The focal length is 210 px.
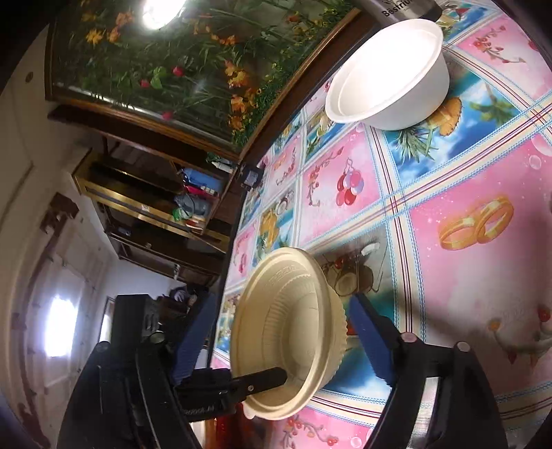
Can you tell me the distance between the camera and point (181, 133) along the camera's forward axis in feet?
4.096

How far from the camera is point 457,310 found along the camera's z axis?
79 mm

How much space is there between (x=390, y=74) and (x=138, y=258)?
5584 mm

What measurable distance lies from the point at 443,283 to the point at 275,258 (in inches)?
5.55

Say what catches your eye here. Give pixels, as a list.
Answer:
- steel kettle [400, 8]

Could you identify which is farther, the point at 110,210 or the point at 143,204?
the point at 110,210

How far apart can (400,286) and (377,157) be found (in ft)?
0.401

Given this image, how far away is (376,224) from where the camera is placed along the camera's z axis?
0.156m

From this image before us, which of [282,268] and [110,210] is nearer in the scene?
[282,268]

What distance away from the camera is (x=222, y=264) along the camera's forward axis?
13.355 ft

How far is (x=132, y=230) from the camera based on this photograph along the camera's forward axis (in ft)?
10.765

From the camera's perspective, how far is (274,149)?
0.524 m

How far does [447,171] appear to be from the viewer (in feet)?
0.350

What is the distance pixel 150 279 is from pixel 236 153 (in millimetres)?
4464

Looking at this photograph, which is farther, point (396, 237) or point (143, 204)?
point (143, 204)

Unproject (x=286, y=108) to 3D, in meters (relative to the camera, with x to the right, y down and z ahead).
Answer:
(0.027, -0.731, 1.047)

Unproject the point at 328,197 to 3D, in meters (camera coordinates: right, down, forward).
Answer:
(0.053, -0.046, 0.233)

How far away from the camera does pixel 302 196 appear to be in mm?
295
